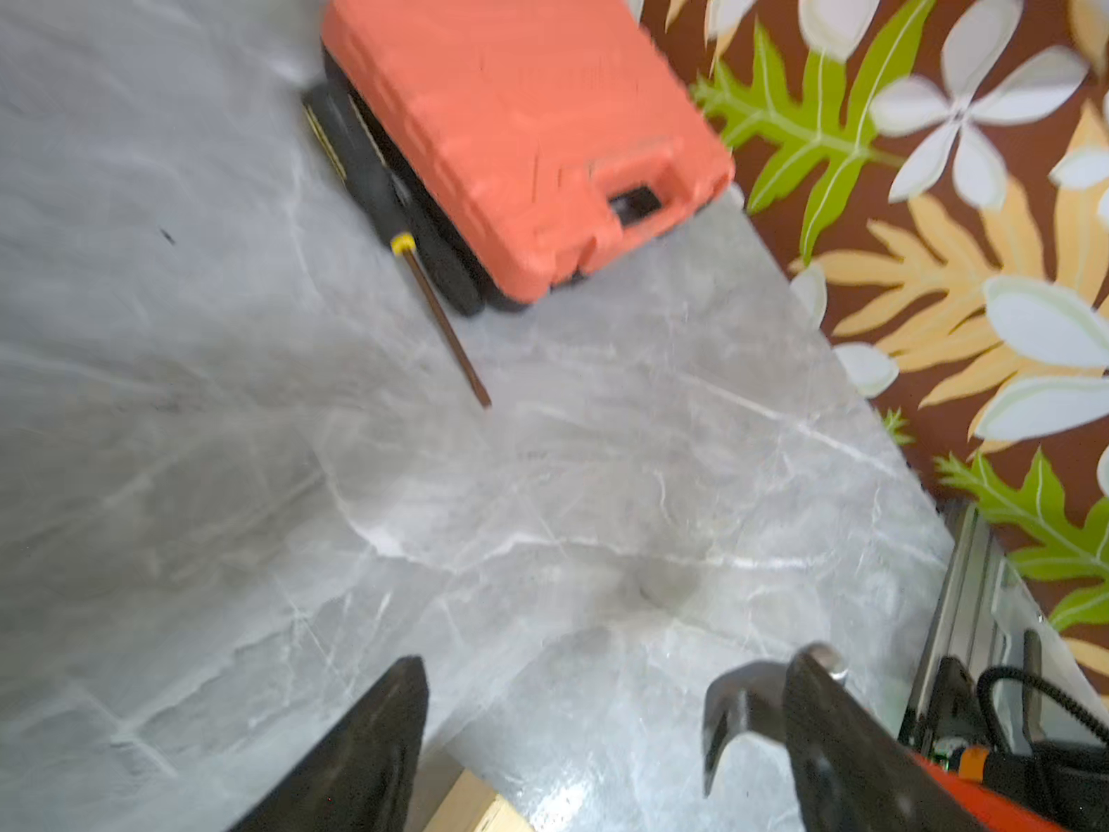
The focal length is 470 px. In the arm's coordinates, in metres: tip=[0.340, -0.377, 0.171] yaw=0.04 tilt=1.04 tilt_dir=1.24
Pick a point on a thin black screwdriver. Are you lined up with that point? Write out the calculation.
Thin black screwdriver: at (443, 313)
Going straight down, the gripper lands at: (423, 679)
Error right in the image ≈ -0.021 m, ignoring height (the point only appears right of the landing spot because of the viewpoint)
Error up in the image ≈ 0.178 m
Image right, in the arm's axes = (cos(yaw), sin(yaw)) = (cos(0.04), sin(0.04)) = (0.999, 0.040)
Image up, in the arm's axes = (-sin(yaw), cos(yaw)) = (-0.040, 0.999)
Move = error right * image right + error up * image up = -0.021 * (0.999, 0.040) + 0.178 * (-0.040, 0.999) = (-0.028, 0.177) m
Target = tip + move = (0.340, -0.377) + (-0.028, 0.177) = (0.312, -0.200) m
Length of the move = sqrt((-0.028)^2 + 0.177^2) = 0.179 m
Lined up (within 0.02 m)? 0.179 >= 0.02, so no
